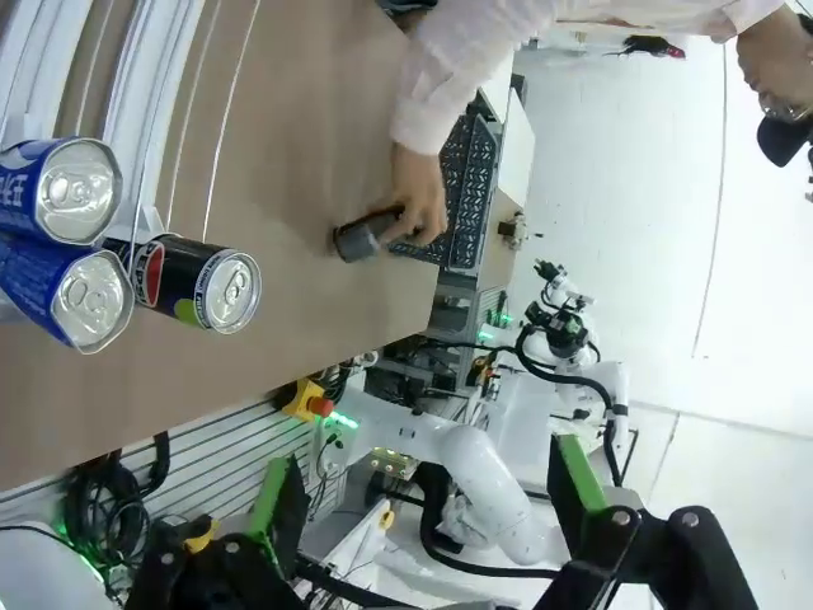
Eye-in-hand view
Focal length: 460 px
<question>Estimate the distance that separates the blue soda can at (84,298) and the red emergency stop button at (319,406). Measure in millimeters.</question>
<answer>710 mm</answer>
